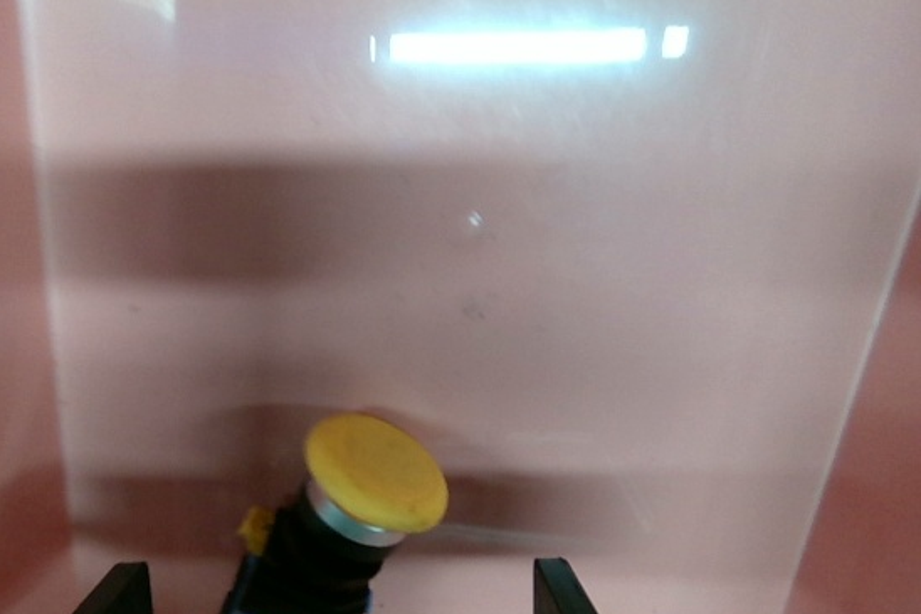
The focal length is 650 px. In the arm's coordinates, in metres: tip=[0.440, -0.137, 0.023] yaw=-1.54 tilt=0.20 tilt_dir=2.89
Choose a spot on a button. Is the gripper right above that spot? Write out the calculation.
Button: pixel (343, 547)
Spot straight below the gripper: (346, 564)
Error right in the image ≈ 0.000 m
Error up in the image ≈ 0.006 m
Image right, in the arm's axes = (cos(yaw), sin(yaw)) = (cos(-1.54), sin(-1.54)) = (0.031, -1.000)
Image up, in the arm's axes = (-sin(yaw), cos(yaw)) = (1.000, 0.031)
Move = error right × image right + error up × image up = 0.000 × (0.031, -1.000) + 0.006 × (1.000, 0.031) = (0.006, 0.000) m
Goal = tip + move = (0.440, -0.137) + (0.006, 0.000) = (0.446, -0.137) m
Length of the move = √(0.006² + 0.000²) = 0.006 m
Lined up (within 0.02 m)? 0.006 < 0.02, so yes
